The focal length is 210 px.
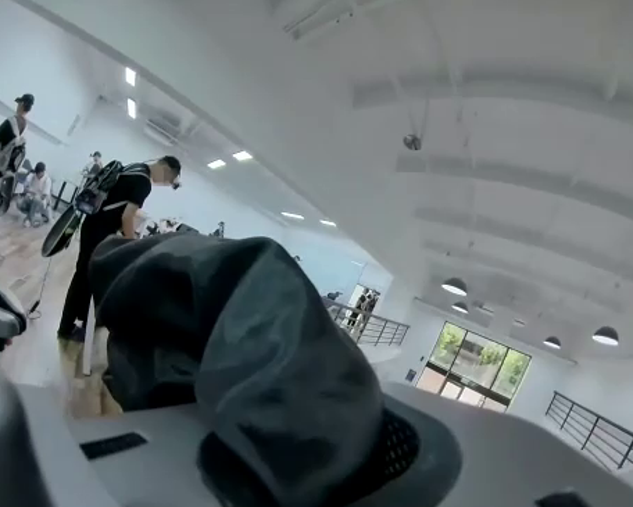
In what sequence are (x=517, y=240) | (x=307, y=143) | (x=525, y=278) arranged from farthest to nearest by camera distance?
(x=525, y=278) > (x=517, y=240) > (x=307, y=143)

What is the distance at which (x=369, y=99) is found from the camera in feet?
7.294

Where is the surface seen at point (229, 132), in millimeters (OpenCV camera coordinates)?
(-823, -1127, 1788)

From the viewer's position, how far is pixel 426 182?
131.78 inches

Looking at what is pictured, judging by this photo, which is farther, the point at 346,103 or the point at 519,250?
the point at 519,250

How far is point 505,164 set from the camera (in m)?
2.062

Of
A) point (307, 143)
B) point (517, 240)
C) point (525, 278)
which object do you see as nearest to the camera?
point (307, 143)

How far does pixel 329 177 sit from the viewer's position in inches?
108.90

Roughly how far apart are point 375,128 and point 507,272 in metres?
4.510

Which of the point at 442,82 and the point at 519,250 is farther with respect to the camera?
the point at 519,250

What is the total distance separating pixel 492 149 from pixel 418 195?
181.3 cm

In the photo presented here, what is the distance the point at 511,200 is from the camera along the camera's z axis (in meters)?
2.464

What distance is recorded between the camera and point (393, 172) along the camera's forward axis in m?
3.592

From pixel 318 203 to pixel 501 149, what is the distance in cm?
251.5

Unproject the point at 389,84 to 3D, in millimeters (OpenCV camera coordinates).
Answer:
(780, -1970, 1978)

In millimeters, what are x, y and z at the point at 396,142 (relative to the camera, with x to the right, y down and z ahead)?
(1186, -1730, 2893)

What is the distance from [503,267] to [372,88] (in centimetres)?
469.7

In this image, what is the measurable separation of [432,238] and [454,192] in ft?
6.066

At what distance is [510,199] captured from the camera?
2.458 metres

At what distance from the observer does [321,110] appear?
2.292 meters

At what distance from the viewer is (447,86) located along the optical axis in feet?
5.174

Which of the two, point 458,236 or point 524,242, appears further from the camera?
point 458,236

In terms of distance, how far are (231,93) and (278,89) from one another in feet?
1.661
